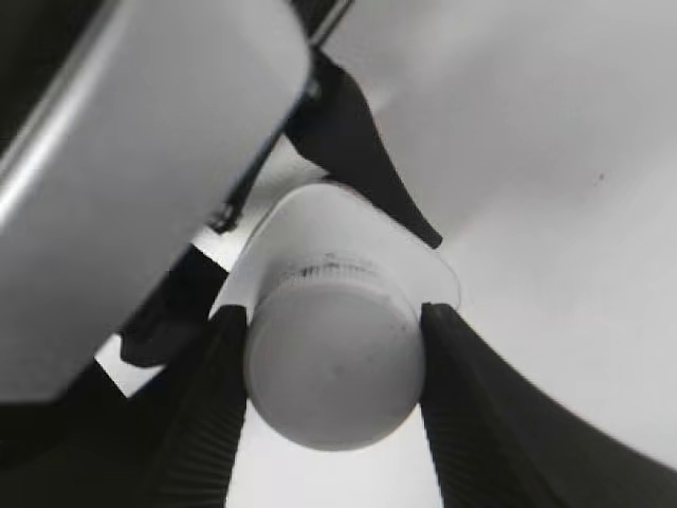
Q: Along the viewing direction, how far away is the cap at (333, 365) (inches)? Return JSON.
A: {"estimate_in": 4.3}
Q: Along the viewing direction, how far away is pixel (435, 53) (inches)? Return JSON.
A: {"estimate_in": 8.2}
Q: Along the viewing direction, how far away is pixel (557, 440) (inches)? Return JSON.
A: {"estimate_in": 2.7}
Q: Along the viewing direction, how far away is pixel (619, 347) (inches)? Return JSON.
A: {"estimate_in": 9.3}
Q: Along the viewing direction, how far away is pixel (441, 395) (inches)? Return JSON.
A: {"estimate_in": 3.9}
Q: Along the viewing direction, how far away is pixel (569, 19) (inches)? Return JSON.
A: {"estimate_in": 7.9}
